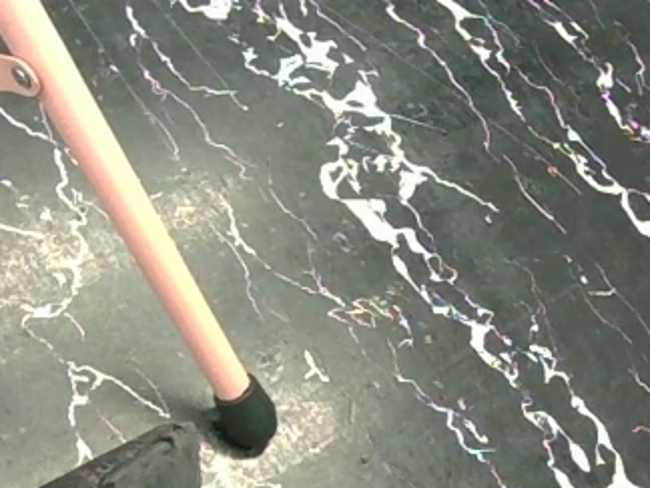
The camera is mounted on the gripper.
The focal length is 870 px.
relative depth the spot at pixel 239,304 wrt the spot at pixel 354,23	-10 centimeters
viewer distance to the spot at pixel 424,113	46 centimeters
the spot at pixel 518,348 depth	40 centimeters
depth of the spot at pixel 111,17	44 centimeters
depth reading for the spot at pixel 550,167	46 centimeters
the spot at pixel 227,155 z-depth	41 centimeters
